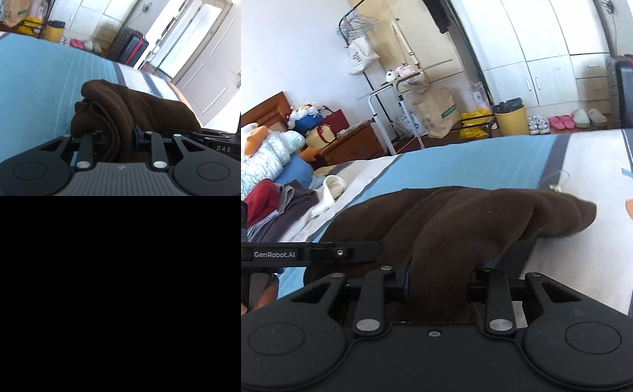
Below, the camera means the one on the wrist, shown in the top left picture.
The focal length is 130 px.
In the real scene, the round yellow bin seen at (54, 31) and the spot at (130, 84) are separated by 118.0 centimeters, point to point.
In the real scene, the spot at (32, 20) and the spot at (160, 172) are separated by 181.6 centimeters, point to point.
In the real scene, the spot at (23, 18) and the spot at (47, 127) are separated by 154.8 centimeters, point to point.
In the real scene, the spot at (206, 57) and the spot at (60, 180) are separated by 206.4 centimeters, point to point.
